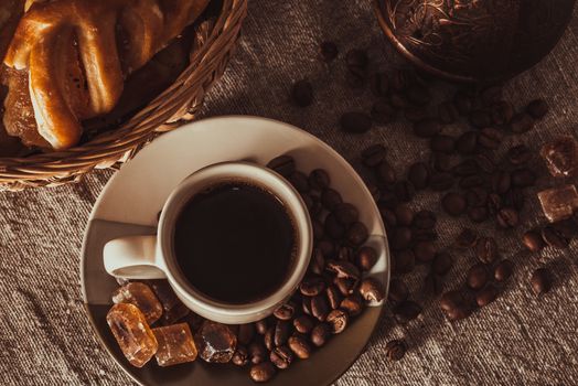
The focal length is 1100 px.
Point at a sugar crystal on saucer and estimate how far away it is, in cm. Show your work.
Location: (131, 333)
Edge pixels: (116, 304), (147, 361)
Size in pixels = √((147 - 116)² + (361 - 304)²) = 65 px
Real size ≈ 3.0 cm
Distance = focal length × real size / size in pixels = 1100 × 3.0 / 65 = 50.8 cm
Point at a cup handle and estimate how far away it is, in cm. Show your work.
Location: (134, 258)
Edge pixels: (103, 253), (163, 264)
Size in pixels = √((163 - 103)² + (264 - 253)²) = 61 px
Real size ≈ 2.7 cm
Distance = focal length × real size / size in pixels = 1100 × 2.7 / 61 = 48.7 cm
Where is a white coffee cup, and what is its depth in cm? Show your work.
Location: (166, 261)
Edge pixels: (106, 268), (309, 222)
Size in pixels = √((309 - 106)² + (268 - 222)²) = 208 px
Real size ≈ 9.3 cm
Distance = focal length × real size / size in pixels = 1100 × 9.3 / 208 = 49.2 cm
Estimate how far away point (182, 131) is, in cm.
51.5
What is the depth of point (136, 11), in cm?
45.7
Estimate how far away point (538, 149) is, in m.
0.561
